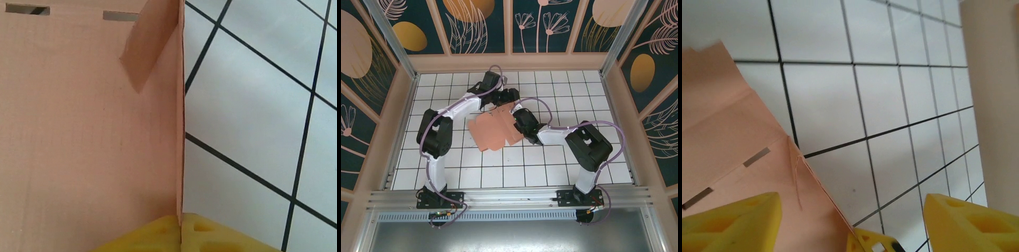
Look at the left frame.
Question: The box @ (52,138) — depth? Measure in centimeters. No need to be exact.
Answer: That's 14 cm.

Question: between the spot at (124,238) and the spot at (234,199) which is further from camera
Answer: I'd go with the spot at (234,199).

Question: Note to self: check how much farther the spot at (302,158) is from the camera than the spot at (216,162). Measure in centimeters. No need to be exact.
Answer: It's 3 cm deeper.

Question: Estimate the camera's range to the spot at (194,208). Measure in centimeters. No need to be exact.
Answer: The camera is 16 cm from the spot at (194,208).

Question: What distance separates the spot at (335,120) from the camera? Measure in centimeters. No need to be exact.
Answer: Around 23 cm.

